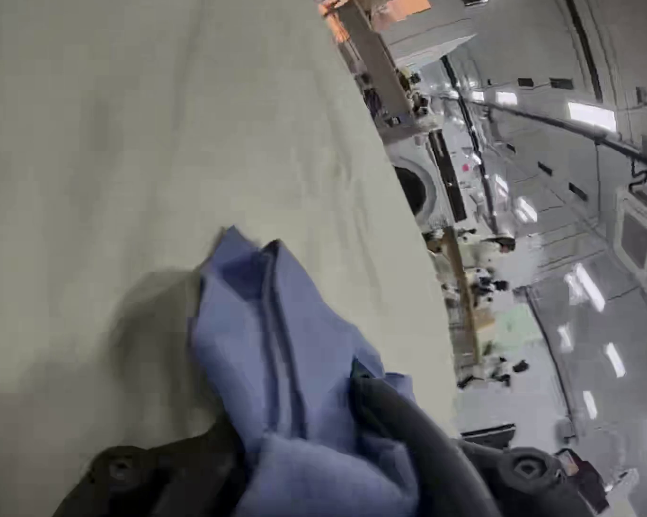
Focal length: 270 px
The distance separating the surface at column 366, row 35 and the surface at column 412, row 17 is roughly 5.05 m.
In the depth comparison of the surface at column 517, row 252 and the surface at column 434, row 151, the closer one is the surface at column 434, row 151.
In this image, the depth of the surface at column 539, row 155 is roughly 6.57 m.
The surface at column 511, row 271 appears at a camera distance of 5.83 m.
